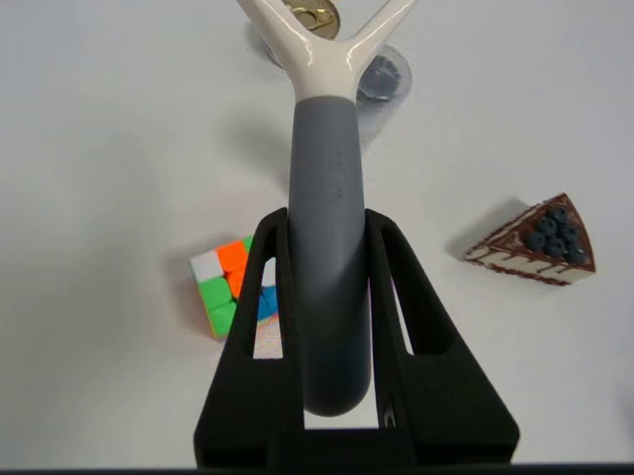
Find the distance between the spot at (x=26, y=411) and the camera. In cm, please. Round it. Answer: 28 cm
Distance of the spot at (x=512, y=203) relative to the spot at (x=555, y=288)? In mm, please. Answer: 85 mm
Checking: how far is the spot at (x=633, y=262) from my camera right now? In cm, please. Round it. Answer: 41 cm
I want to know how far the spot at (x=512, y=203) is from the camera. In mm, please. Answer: 405 mm
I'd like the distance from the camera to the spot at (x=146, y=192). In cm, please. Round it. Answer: 34 cm
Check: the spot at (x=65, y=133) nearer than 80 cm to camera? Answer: Yes
